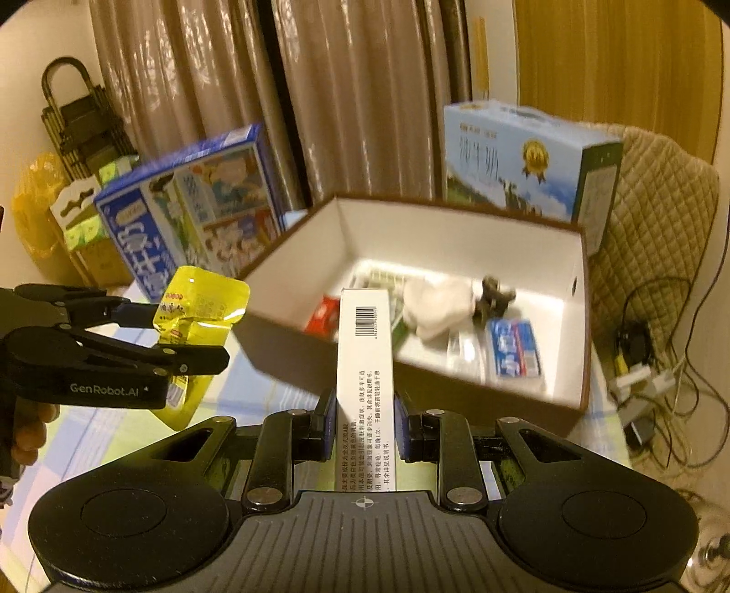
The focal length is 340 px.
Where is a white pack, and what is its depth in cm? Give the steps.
Position in the image: (365, 365)
Edges: (336, 390), (393, 390)
Apparent span = 393 − 336 = 57 px
True span ≈ 2.3 cm
Depth = focal length × true span / apparent span = 340 × 2.3 / 57 = 13.7 cm
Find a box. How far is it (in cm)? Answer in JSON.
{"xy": [566, 406], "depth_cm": 18.9}
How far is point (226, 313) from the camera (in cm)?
21.5
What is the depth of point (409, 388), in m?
0.256
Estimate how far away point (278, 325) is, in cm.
28.5
